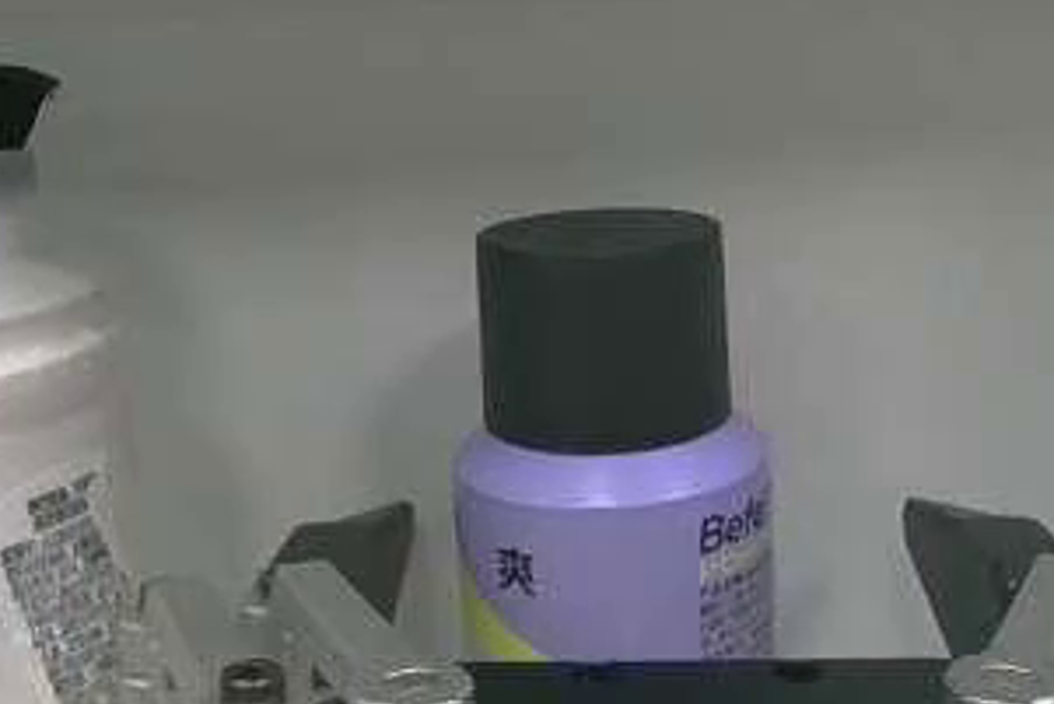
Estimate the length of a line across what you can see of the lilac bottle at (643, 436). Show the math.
Real size ≈ 3.9 cm
Edge pixels: (474, 436), (761, 436)
Apparent size = 761 - 474 = 287 px
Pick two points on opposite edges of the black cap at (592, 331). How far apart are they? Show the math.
Real size ≈ 3.2 cm
Edge pixels: (480, 338), (721, 324)
Apparent size = √((721 - 480)² + (338 - 324)²) = 241 px
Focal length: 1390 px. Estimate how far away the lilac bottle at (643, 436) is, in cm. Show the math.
Distance = focal length × real size / apparent size = 1390 × 3.9 / 287 = 18.9 cm
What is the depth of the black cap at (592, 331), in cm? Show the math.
Distance = focal length × real size / apparent size = 1390 × 3.2 / 241 = 18.5 cm
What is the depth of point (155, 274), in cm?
21.0
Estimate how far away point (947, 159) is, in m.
0.230
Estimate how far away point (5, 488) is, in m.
0.157
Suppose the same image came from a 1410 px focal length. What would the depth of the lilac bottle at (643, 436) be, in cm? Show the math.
Distance = focal length × real size / apparent size = 1410 × 3.9 / 287 = 19.2 cm
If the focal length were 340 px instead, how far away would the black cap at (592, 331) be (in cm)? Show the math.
Distance = focal length × real size / apparent size = 340 × 3.2 / 241 = 4.5 cm
